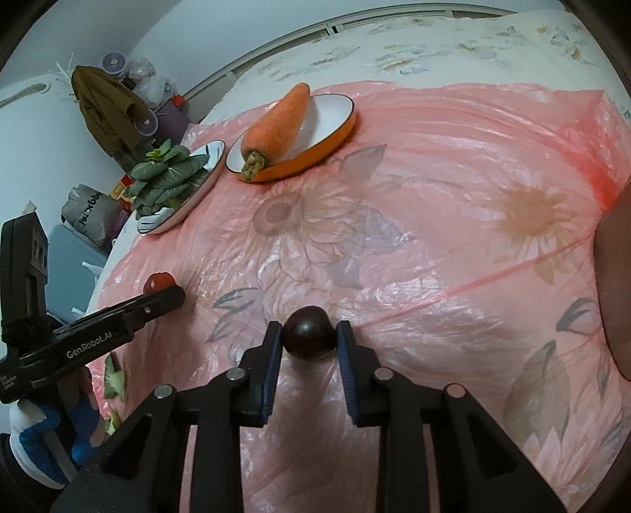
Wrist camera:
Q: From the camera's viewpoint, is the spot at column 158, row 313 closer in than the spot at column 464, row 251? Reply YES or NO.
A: NO
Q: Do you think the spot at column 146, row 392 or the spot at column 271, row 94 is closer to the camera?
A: The spot at column 146, row 392
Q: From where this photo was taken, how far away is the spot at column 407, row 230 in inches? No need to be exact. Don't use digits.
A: Six inches
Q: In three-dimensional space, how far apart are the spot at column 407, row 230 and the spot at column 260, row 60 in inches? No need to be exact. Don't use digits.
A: Seventy-four inches
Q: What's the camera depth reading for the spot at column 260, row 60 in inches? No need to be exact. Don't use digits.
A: Forty-nine inches
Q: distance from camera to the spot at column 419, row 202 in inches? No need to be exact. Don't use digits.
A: Six inches
